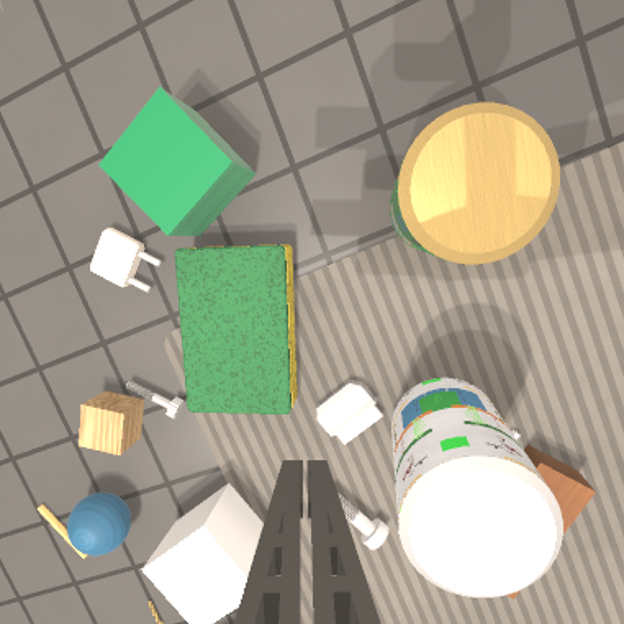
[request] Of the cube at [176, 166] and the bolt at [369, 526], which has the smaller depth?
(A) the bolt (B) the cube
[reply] B
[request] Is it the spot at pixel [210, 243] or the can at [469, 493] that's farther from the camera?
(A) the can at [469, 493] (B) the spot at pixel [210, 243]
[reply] B
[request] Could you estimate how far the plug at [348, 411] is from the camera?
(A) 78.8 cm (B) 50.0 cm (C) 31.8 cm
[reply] C
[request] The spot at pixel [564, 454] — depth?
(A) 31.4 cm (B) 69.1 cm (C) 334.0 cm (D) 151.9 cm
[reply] A
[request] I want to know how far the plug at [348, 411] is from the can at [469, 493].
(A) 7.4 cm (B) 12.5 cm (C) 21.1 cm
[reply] B
